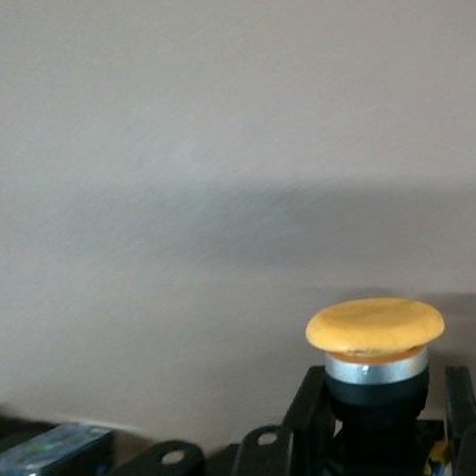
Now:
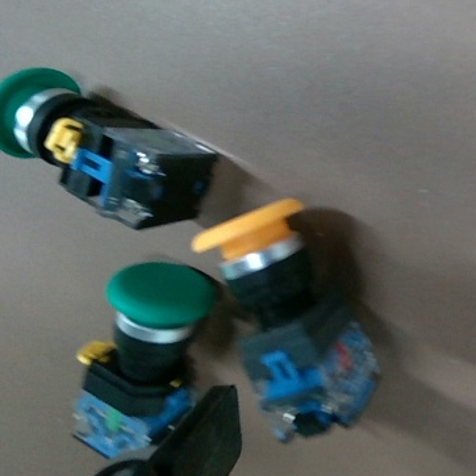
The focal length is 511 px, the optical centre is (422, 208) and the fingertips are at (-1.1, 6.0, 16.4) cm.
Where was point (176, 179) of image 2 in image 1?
out of view
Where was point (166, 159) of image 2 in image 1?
[52, 468]
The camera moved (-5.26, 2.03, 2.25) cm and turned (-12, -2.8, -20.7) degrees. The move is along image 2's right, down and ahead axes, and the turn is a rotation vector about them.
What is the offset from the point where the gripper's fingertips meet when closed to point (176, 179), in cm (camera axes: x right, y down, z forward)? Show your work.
In image 1: out of view, so can't triangulate
Depth by eye ≈ 18.9 cm
Right of the camera = (x - centre x) × depth / focal length = (176 - 422) × 18.9 / 511 = -9.1 cm
Down from the camera = (y - centre y) × depth / focal length = (179 - 208) × 18.9 / 511 = -1.1 cm
Offset = (right, down, depth) - fingertips = (-9.1, -1.1, 18.9) - (-1.1, 6.0, 16.4) = (-8.0, -7.1, 2.5) cm
If I closed now, would that point be between the fingertips? no
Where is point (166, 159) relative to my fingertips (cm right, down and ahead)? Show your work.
In image 1: (52, 468)
Lens distortion: small
With the camera's turn undone = (52, 468) rotated by (12, 2.8, 20.7) degrees = (63, 214)
Shift in x = 63 - 166 = -103 px
Pixels from centre = 63 - 422 = -359 px
Depth = (focal length × move right - pixels from centre × move ahead) / shift = (511 × (-5.26) - (-359) × 2.25) / (-103) = (-2687.86 - (-807.75)) / (-103) = -1880.11 / (-103) = 18.3 cm
Right of the camera = (x - centre x) × depth / focal length = (166 - 422) × 18.3 / 511 = -9.2 cm
Down from the camera = (y - centre y) × depth / focal length = (159 - 208) × 18.3 / 511 = -1.8 cm
Offset = (right, down, depth) - fingertips = (-9.2, -1.8, 18.3) - (-1.1, 6.0, 16.4) = (-8.1, -7.8, 1.9) cm
If I closed now, would that point be between the fingertips? no
